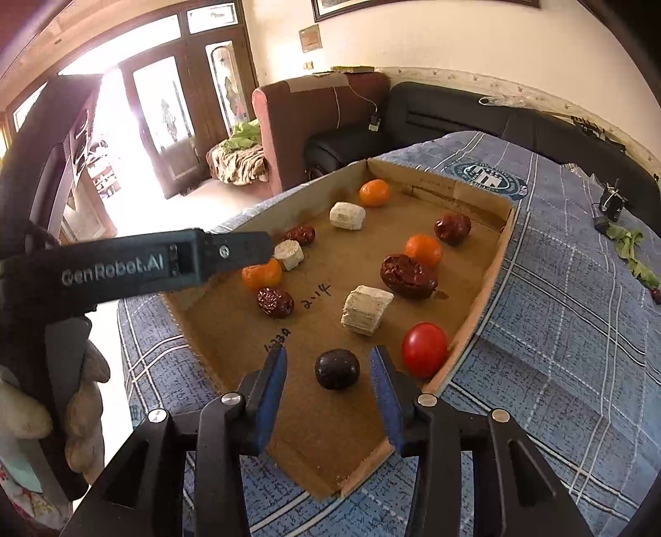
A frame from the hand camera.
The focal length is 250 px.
Need depth of the surface at [224, 168] from the camera.
around 206.5 centimetres

Estimate, in the real 3D scene, the distance from the surface at [242, 175] to the surface at [231, 119].
around 156.8 centimetres

Out of the surface at [242, 175] and the surface at [487, 305], which one is the farther away?
the surface at [242, 175]

The surface at [224, 168] is how far from the surface at [330, 72]?
around 133.1 centimetres

From where the camera is, is the surface at [330, 72] the more distant one compared to the surface at [318, 495]? (Y/N)
Y

Report the depth value at the surface at [231, 119].
around 259.1 centimetres

